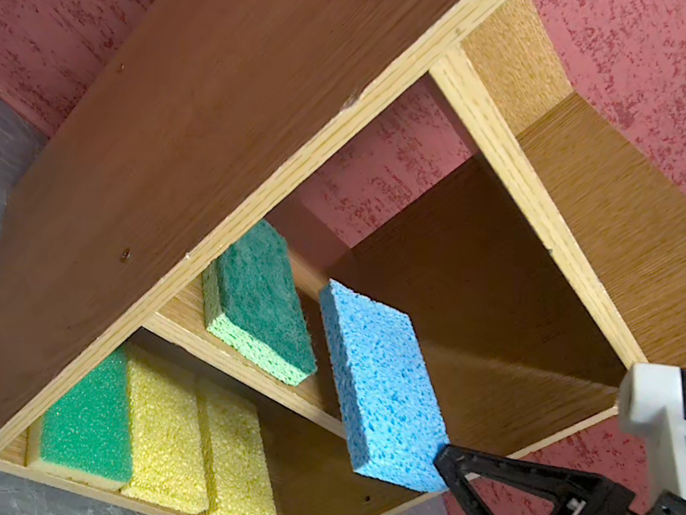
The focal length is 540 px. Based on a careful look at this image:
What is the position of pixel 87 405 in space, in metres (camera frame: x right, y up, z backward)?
(-0.175, -0.094, -0.337)

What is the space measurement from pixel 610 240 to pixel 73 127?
41.2cm

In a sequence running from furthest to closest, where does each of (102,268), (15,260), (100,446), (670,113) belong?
(670,113)
(15,260)
(100,446)
(102,268)

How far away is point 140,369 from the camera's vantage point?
41.2 cm

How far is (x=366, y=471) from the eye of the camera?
29.6 cm

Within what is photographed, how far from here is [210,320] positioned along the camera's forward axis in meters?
0.27

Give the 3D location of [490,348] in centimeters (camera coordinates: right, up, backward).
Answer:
(11.1, -7.2, -48.2)

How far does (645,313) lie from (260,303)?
27.9 centimetres

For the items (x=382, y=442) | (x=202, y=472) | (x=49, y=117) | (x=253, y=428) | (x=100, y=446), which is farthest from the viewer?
(x=49, y=117)

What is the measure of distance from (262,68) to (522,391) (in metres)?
0.31

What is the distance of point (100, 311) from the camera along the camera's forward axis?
25.1 centimetres

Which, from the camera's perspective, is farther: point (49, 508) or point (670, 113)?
point (670, 113)

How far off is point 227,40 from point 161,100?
52 millimetres

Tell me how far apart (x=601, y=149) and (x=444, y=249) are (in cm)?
13.3

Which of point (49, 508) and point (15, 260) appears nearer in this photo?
point (49, 508)

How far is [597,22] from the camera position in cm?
68.0

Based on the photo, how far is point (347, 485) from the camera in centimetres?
48.2

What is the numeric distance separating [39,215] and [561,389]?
39.9 cm

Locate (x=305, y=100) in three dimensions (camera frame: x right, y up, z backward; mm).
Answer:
(-18, 56, -225)

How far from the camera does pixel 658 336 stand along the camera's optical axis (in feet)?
1.39

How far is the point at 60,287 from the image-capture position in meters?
0.29

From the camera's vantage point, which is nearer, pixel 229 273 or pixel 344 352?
pixel 229 273

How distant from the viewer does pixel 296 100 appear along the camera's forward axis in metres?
0.23
